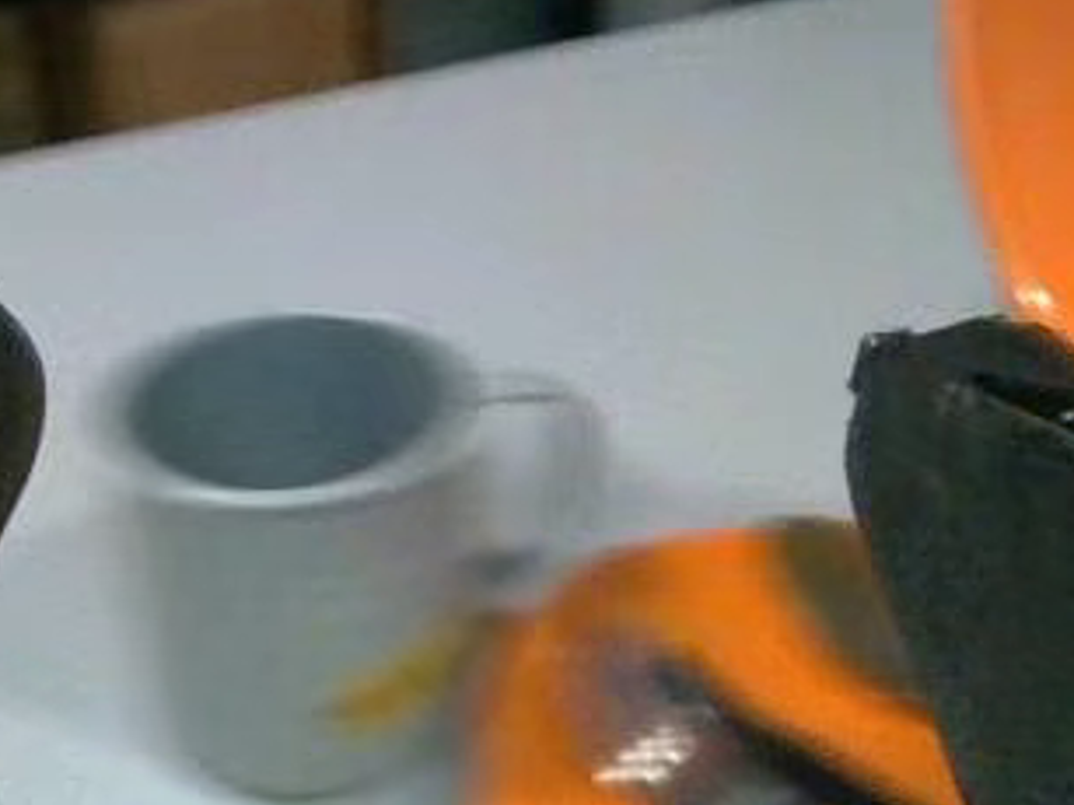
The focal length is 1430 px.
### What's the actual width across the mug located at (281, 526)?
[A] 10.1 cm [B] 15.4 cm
[A] 10.1 cm

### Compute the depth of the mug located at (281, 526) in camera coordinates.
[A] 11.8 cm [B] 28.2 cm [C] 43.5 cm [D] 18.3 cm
[B] 28.2 cm

